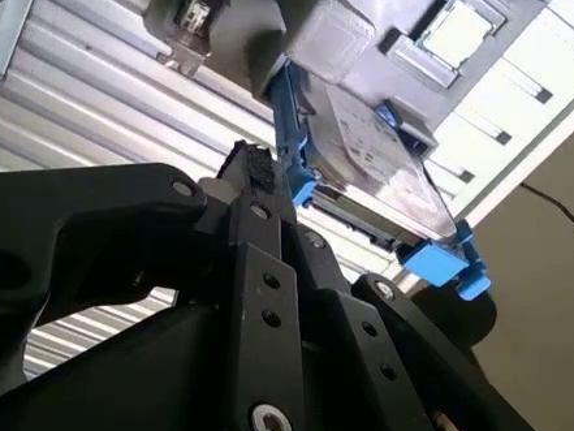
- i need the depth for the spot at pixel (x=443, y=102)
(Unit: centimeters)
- Approximately 37.2 cm.
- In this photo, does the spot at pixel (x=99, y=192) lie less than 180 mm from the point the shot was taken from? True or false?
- True.
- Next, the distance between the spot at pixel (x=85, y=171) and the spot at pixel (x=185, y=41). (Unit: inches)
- roughly 6.0 in
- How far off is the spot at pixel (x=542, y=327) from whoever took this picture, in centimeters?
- Estimated at 179.3 cm.
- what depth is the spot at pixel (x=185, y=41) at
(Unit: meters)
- Somewhere near 0.227 m.
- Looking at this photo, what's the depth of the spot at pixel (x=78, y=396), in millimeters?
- Close to 61 mm.
